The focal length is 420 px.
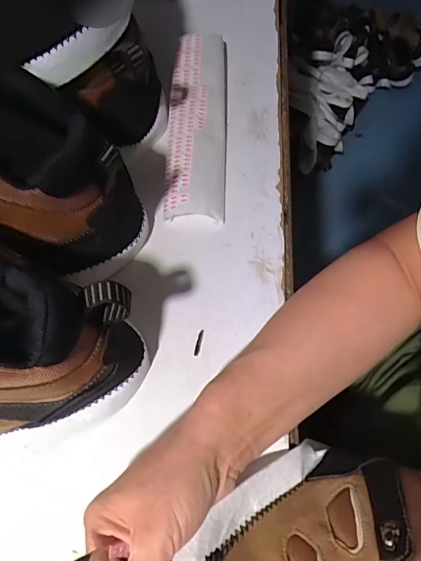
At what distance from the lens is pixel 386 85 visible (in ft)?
4.375

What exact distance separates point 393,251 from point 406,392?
0.170m

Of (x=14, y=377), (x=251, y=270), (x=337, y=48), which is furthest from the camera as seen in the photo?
(x=337, y=48)

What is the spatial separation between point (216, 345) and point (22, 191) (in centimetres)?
17.9

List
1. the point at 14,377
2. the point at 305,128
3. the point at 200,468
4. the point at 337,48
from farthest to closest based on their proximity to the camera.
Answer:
the point at 337,48 → the point at 305,128 → the point at 200,468 → the point at 14,377

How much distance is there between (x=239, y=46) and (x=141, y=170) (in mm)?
206

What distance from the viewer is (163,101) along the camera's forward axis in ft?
1.363

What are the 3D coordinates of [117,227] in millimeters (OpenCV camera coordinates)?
(-72, -41, 321)

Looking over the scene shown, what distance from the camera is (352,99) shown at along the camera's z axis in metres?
1.185

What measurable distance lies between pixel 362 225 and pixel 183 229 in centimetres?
111.2

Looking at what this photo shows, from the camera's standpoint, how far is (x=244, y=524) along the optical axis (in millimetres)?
260

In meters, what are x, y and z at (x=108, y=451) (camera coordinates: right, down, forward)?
(-0.076, 0.127, 0.310)

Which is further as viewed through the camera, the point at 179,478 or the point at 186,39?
the point at 186,39

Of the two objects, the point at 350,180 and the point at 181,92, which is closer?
the point at 181,92

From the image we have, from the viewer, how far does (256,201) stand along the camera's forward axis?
15.07 inches

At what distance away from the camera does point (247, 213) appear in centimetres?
37.9

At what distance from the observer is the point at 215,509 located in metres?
0.248

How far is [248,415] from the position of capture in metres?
0.260

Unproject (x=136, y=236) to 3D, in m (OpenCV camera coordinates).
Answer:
(-0.062, -0.037, 0.348)

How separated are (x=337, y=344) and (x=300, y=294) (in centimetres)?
4.7

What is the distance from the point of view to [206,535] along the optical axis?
236mm

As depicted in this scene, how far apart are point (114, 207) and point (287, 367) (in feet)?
0.546

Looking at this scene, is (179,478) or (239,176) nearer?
(179,478)
